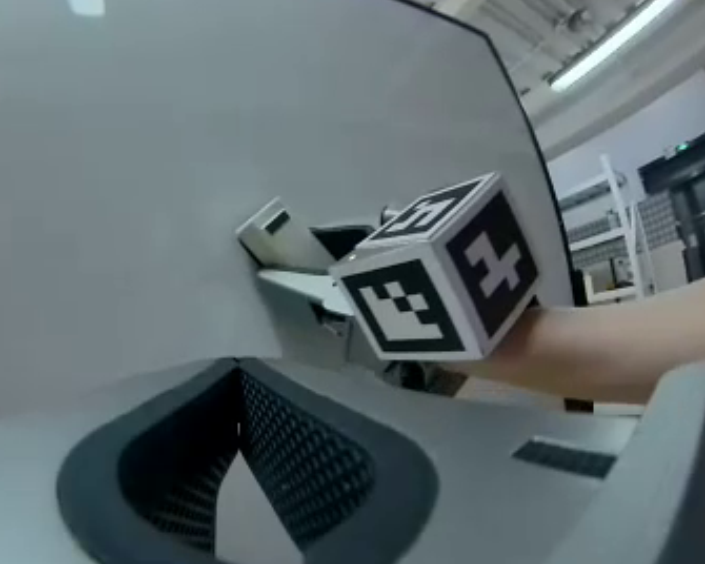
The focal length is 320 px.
What's the z-distance of the spot at pixel <41, 19> from the camera?
The camera is 17.0 cm from the spot at pixel <41, 19>.
How far into the scene is the spot at pixel <499, 112>, counting from the camera?
60.4 cm from the camera.
Along the viewing direction, how far away is the spot at pixel <360, 280>?
About 16.8 cm from the camera.
how far away is the spot at pixel <323, 179> from the camera in this shot
The spot at pixel <323, 179> sits about 35.0 cm away.
i need the depth for the spot at pixel <19, 146>
I'd say 17.3 cm.
Camera distance of the spot at pixel <219, 264>?
It's about 27.8 cm away.
Give me the range from the camera to the spot at pixel <348, 188>.
Looks like 36.7 cm.
